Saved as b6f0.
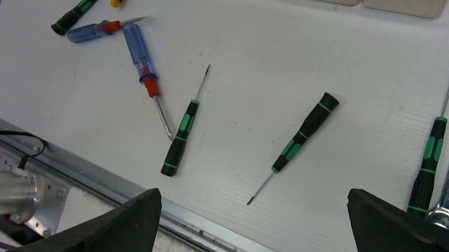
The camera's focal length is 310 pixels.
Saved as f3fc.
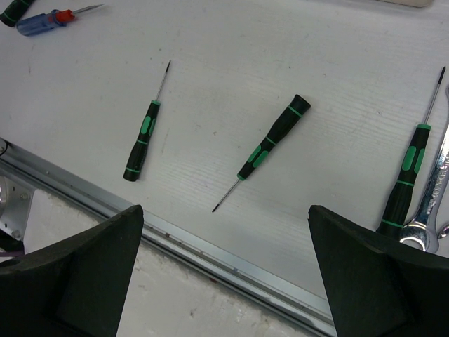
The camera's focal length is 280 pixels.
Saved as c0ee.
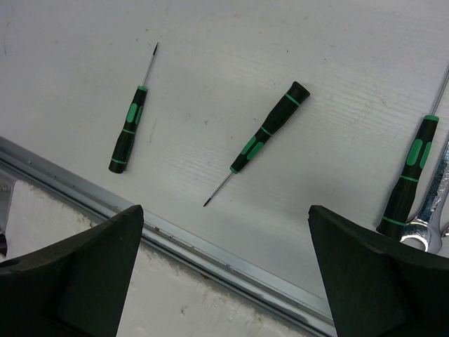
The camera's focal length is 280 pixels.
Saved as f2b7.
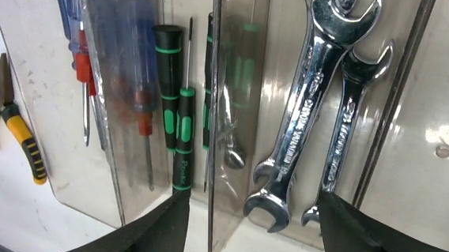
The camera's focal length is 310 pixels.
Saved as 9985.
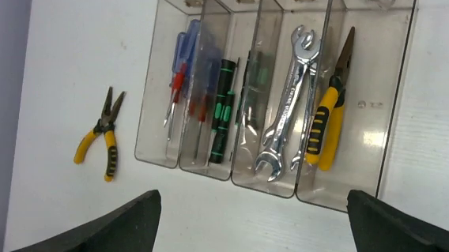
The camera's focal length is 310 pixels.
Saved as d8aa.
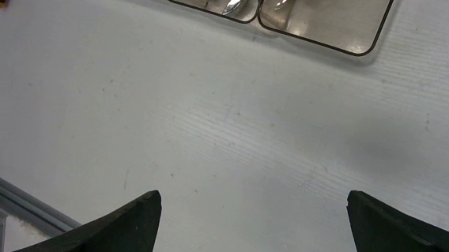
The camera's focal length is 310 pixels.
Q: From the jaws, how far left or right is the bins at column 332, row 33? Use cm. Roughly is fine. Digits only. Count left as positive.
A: -6
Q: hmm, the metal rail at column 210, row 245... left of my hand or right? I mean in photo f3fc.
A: left
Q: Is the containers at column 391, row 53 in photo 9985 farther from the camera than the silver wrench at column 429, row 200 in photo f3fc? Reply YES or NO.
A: YES
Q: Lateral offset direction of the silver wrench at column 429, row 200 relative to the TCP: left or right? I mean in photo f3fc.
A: right
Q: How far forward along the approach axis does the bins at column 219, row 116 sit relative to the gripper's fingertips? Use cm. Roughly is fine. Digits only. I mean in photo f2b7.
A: 5
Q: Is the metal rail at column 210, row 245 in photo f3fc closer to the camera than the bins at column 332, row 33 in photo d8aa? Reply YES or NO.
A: NO
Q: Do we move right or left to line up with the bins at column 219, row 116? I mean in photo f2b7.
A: left
